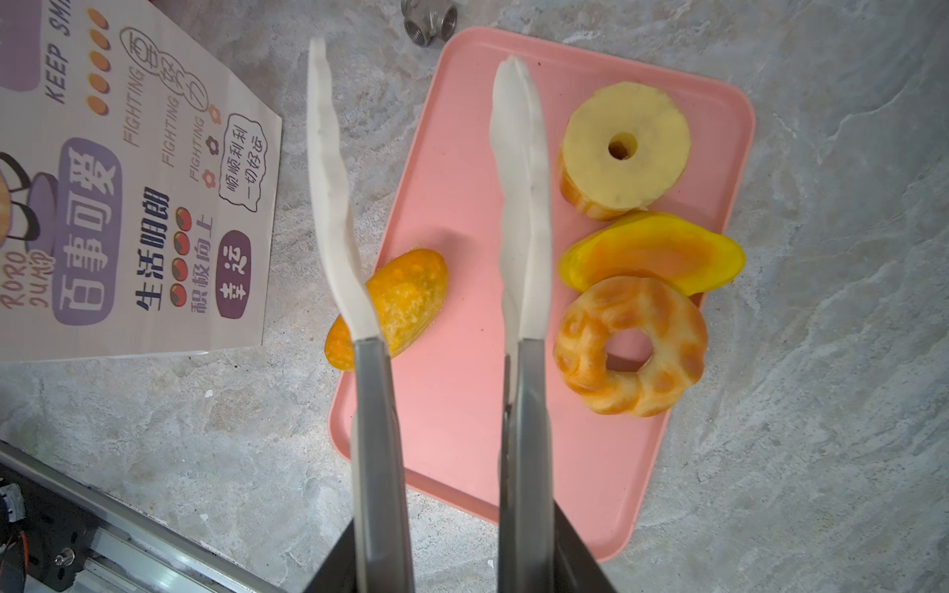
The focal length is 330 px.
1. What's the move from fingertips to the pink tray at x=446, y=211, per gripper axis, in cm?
left 0.6 / up 3.4 / forward 25.0
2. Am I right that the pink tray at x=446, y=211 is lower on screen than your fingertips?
no
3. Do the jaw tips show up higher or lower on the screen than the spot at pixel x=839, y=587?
higher
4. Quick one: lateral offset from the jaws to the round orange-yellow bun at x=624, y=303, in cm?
right 12.2
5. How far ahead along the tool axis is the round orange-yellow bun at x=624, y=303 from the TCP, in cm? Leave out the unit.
15.3
